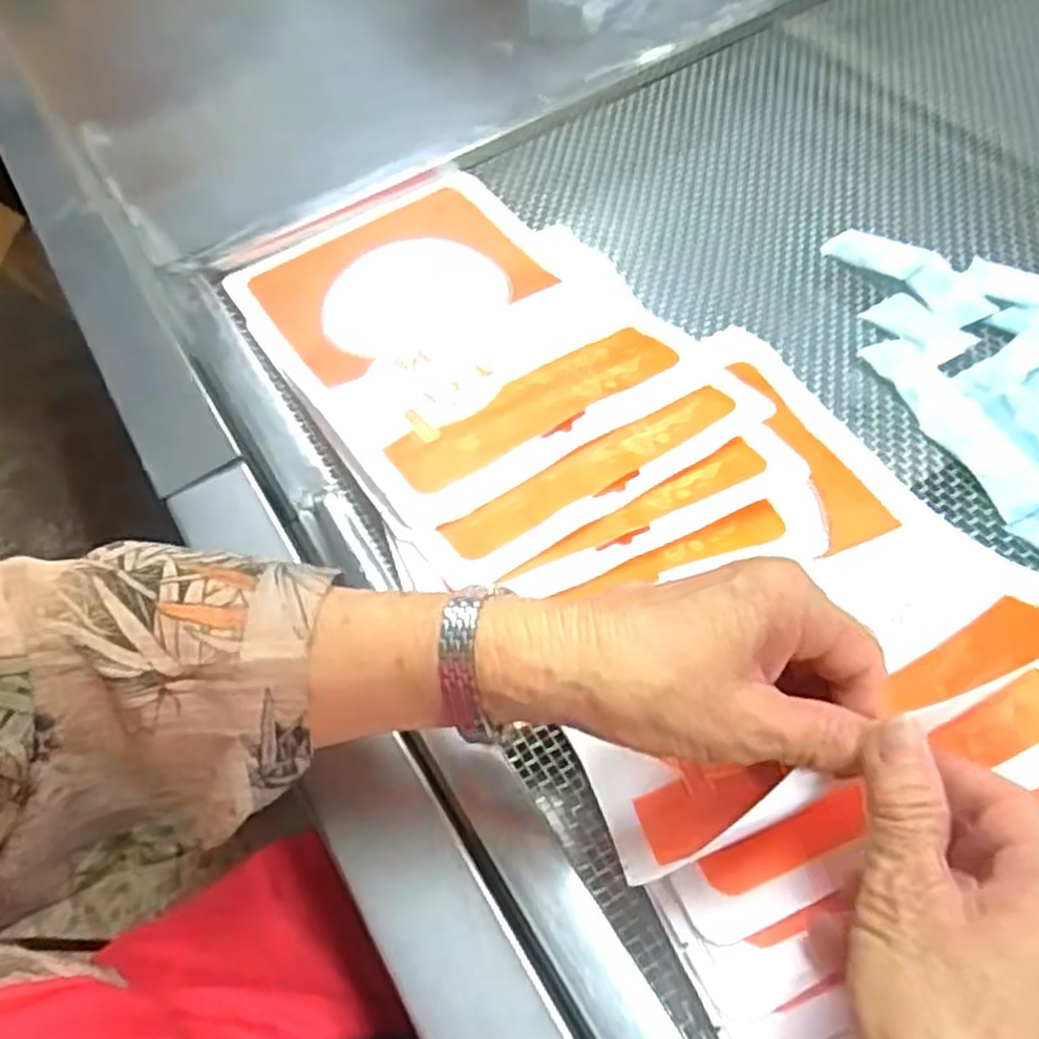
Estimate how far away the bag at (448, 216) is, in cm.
51.9
